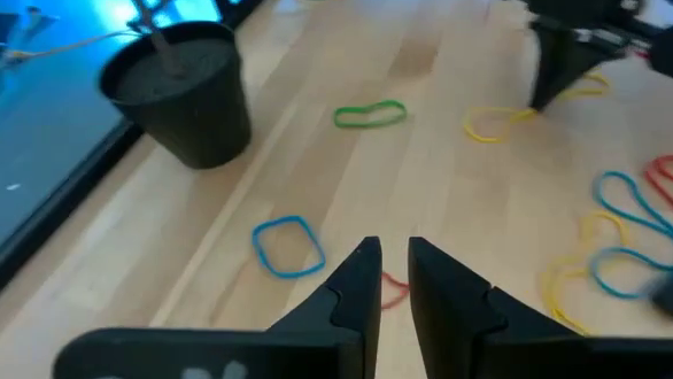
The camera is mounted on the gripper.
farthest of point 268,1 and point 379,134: Point 268,1.
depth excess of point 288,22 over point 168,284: 23cm.
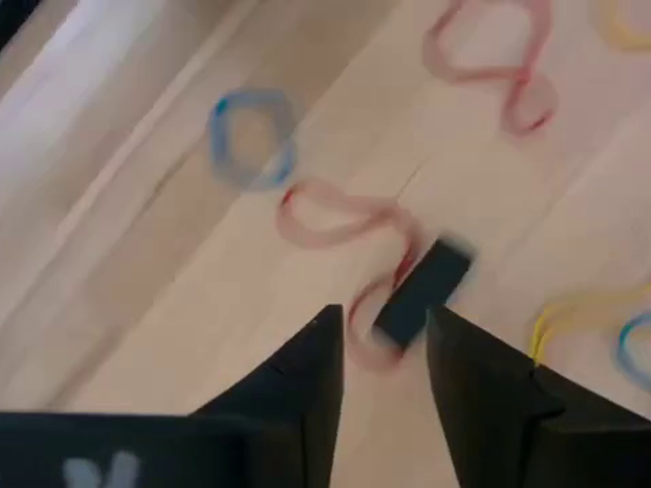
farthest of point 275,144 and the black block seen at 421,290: Point 275,144.
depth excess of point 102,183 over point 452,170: 6cm.
